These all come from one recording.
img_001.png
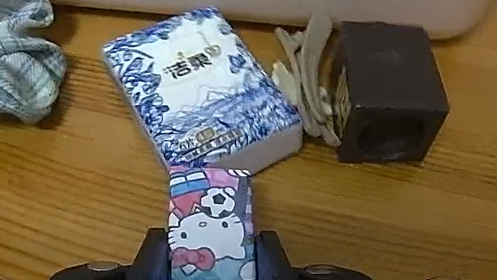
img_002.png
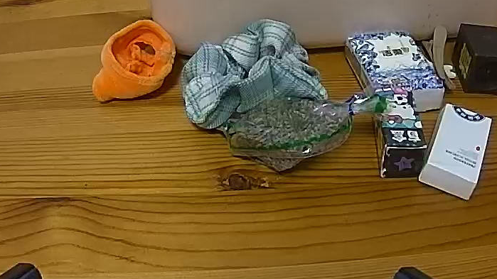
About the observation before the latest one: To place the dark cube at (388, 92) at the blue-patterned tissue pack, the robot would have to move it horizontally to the left in the image.
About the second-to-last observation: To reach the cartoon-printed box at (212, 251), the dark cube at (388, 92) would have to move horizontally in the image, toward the left.
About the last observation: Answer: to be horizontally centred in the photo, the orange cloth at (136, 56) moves right.
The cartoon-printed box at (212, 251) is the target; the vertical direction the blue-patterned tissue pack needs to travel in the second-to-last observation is down.
